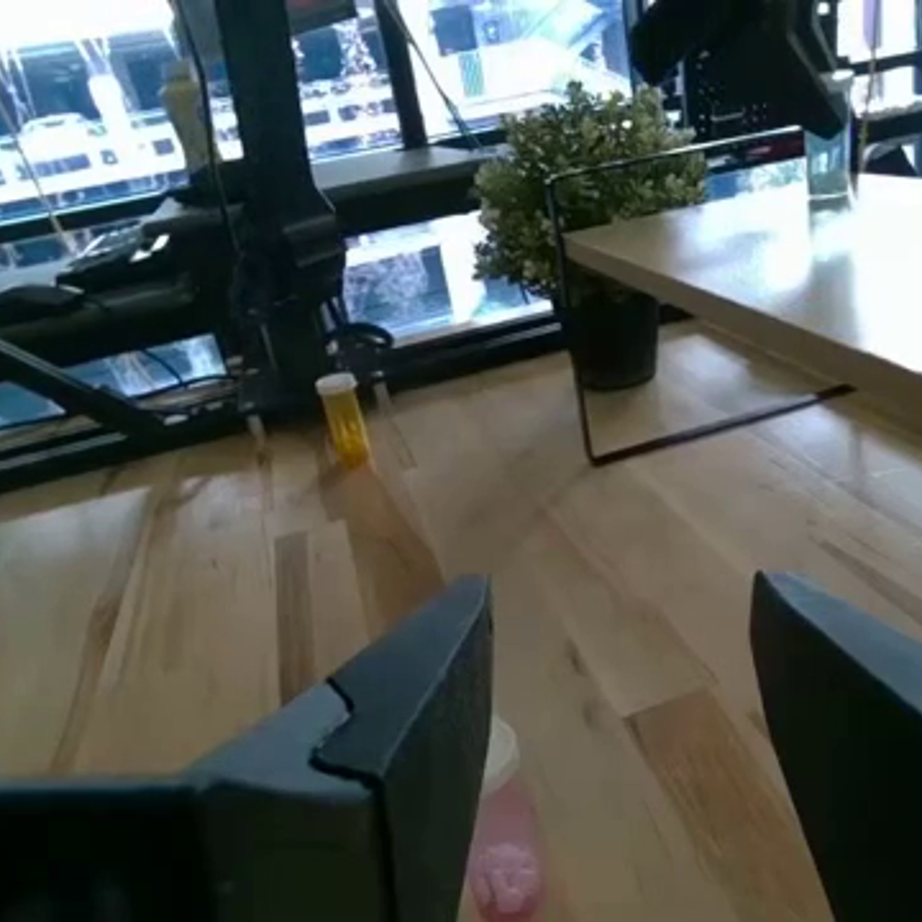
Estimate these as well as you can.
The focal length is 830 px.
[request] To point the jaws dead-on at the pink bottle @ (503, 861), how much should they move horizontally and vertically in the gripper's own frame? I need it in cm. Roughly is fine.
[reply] Left 3 cm, down 17 cm
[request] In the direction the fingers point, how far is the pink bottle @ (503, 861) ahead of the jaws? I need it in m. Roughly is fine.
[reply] About 0.12 m
